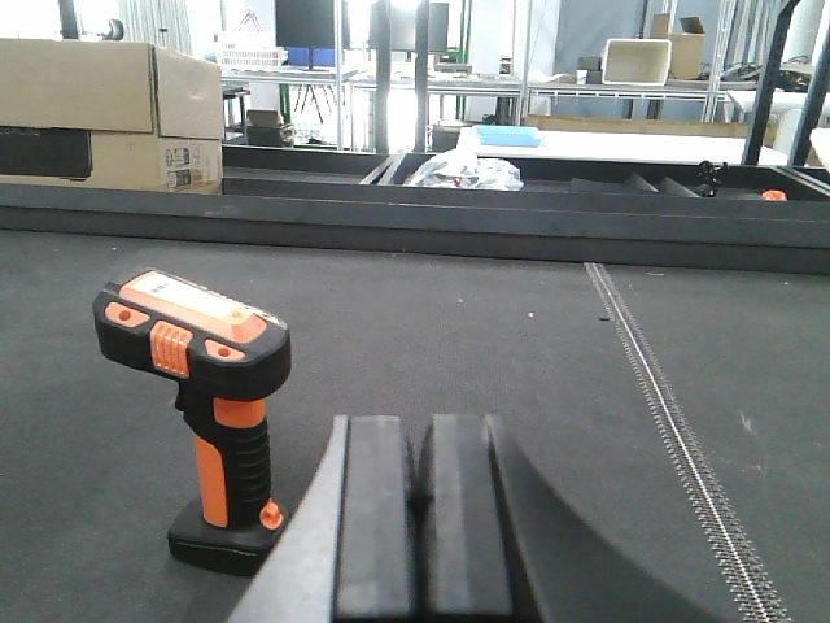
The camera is 32 cm above the table.
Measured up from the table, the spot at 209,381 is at 14 cm.
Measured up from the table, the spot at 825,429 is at 0 cm.
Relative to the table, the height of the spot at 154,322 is 17 cm.
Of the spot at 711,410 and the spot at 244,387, the spot at 711,410 is lower.
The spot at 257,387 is 14 cm above the table.
